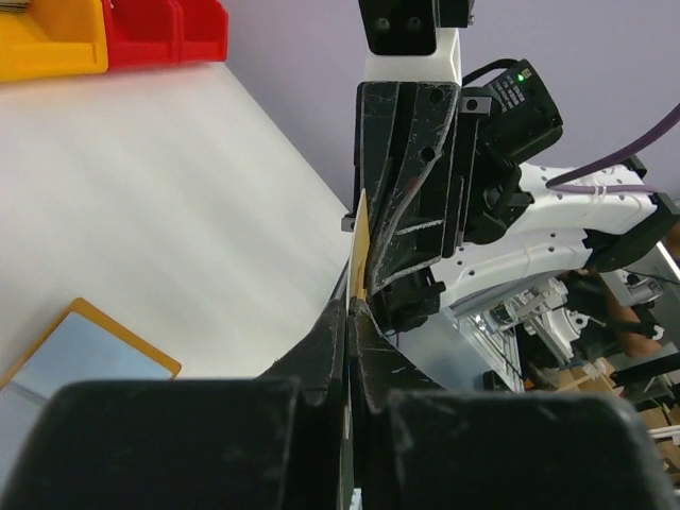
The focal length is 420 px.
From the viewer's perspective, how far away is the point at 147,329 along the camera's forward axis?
0.373m

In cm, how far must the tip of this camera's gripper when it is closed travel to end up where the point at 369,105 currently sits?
13.3

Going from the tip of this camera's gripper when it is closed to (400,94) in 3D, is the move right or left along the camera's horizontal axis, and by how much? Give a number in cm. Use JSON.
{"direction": "right", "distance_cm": 3.0}

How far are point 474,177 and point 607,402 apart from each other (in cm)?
32.9

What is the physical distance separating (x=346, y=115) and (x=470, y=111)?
56.0 centimetres

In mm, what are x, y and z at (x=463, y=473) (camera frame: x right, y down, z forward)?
(9, 16, 30)

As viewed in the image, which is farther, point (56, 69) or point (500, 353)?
point (500, 353)

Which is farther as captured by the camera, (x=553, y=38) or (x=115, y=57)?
(x=553, y=38)

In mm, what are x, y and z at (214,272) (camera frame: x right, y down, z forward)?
(-148, 19, 466)

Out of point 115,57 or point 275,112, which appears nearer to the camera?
point 115,57

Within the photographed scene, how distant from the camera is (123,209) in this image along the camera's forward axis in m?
0.415

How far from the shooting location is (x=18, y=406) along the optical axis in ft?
0.885

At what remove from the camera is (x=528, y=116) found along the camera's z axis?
0.941ft

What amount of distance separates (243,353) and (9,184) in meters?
0.258

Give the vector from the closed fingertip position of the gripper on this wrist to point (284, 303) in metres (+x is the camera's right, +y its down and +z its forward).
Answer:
(-0.079, 0.041, 0.379)

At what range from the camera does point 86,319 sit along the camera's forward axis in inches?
12.70

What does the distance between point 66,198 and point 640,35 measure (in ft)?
2.527

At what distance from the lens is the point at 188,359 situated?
1.281ft

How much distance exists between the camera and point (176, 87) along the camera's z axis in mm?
572

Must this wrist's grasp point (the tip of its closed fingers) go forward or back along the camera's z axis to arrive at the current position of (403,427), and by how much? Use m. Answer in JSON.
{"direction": "back", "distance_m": 0.117}

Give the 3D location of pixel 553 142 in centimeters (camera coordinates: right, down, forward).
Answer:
(15.6, -8.5, 30.9)

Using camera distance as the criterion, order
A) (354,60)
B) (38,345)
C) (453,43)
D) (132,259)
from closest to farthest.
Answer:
(453,43) < (38,345) < (132,259) < (354,60)

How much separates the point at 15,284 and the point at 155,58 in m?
0.339

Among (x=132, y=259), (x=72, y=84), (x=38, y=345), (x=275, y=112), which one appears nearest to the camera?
(x=38, y=345)

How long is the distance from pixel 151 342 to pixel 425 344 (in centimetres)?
51.2

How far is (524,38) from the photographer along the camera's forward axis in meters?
0.634

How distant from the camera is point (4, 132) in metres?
0.361
